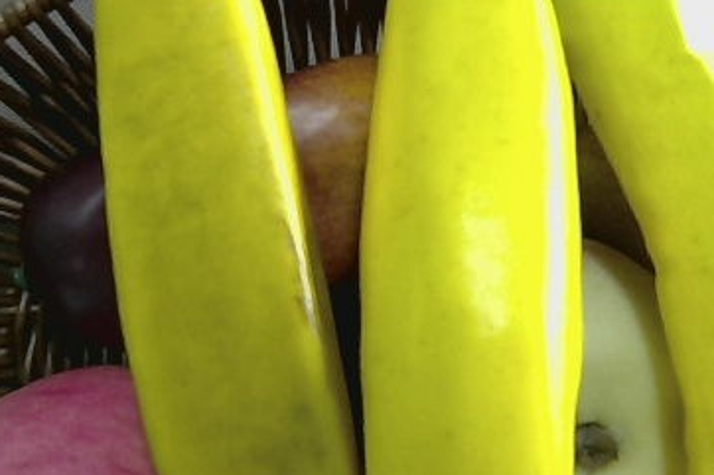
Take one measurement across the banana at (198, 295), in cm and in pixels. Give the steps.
Physical span ≈ 3.9 cm
Edges: (121, 310), (323, 272)
Apparent span = sqrt((323 - 121)^2 + (310 - 272)^2) = 206 px
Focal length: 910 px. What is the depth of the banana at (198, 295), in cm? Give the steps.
Distance = focal length * physical span / apparent span = 910 * 3.9 / 206 = 17.2 cm
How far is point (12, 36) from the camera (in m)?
0.224
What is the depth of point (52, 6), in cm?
22.0
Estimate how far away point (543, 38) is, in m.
0.173
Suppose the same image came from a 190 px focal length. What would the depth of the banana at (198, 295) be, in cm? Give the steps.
Distance = focal length * physical span / apparent span = 190 * 3.9 / 206 = 3.6 cm
